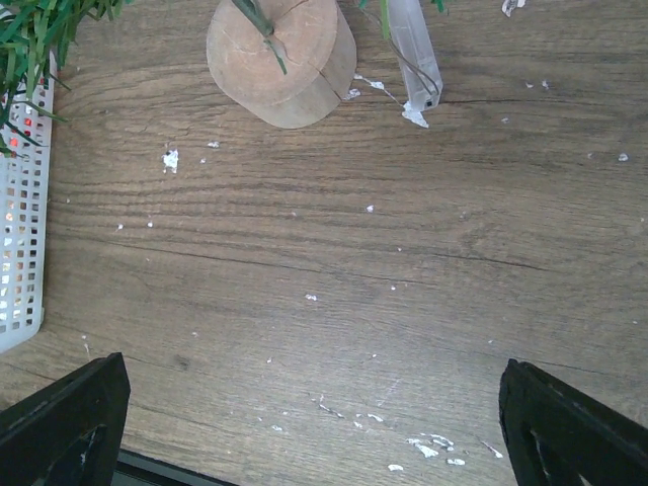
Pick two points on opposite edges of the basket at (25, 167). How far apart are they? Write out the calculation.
Physical span ≈ 21.0 cm
Edge pixels: (25, 104), (25, 339)
Span in the image = 339 − 104 = 235 px
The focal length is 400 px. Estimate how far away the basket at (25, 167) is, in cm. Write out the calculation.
Distance = focal length × physical span ÷ span in the image = 400 × 21.0 ÷ 235 = 35.7 cm
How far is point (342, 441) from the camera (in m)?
0.286
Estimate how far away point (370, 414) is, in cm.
28.0
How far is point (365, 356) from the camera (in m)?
0.282
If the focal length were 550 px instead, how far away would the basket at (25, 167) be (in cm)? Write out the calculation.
Distance = focal length × physical span ÷ span in the image = 550 × 21.0 ÷ 235 = 49.1 cm
